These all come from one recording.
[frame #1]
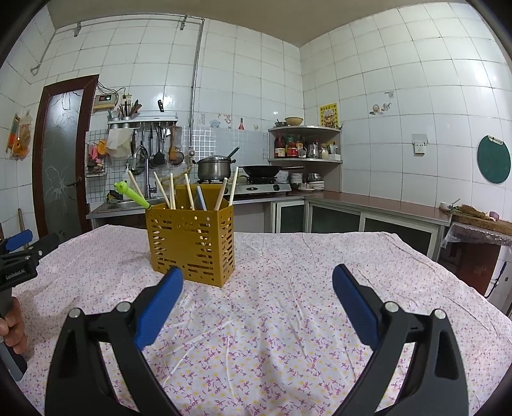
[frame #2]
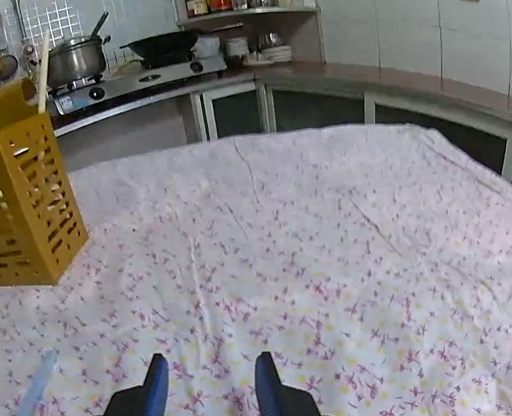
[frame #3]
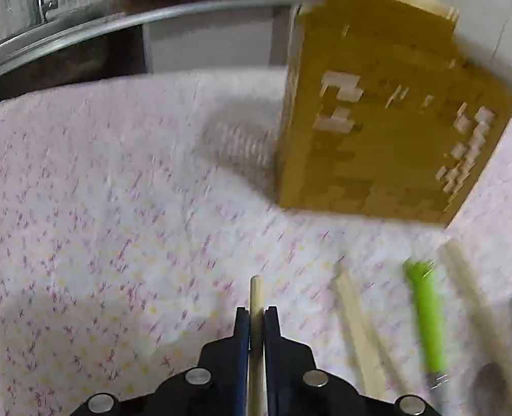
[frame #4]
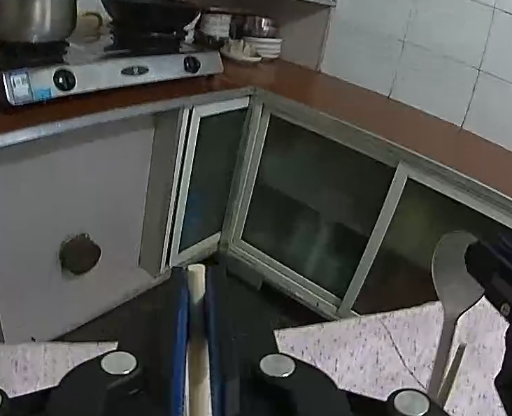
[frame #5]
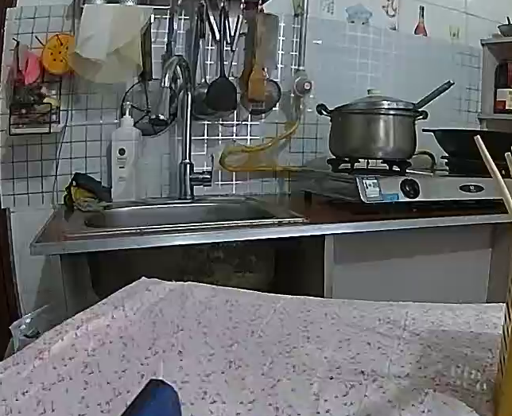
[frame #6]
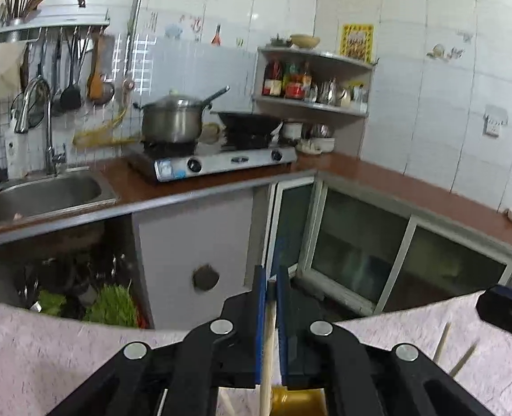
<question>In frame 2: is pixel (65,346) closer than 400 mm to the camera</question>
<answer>yep</answer>
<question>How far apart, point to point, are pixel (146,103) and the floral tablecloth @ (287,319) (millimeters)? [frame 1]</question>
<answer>1799 mm</answer>
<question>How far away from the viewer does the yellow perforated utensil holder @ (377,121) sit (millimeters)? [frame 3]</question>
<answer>177 mm</answer>
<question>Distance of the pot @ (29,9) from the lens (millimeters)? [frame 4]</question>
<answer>808 mm</answer>
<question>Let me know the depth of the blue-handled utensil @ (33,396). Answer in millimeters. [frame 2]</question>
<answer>144 mm</answer>
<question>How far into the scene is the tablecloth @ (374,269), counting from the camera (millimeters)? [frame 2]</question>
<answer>225 mm</answer>
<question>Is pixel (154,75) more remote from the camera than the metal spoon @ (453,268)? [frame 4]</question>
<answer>yep</answer>
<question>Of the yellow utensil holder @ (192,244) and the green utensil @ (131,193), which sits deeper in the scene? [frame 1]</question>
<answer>the yellow utensil holder</answer>
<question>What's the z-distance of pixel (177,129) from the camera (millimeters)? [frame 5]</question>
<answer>1458 mm</answer>
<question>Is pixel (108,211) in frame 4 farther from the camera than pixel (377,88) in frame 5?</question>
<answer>nope</answer>
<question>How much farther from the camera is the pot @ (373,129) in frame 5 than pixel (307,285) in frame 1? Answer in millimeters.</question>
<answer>961 mm</answer>
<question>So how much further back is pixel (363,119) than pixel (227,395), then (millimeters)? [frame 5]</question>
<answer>936 mm</answer>
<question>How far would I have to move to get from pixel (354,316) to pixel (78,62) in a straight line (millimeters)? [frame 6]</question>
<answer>1828 mm</answer>
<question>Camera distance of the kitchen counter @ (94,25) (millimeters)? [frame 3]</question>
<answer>636 mm</answer>
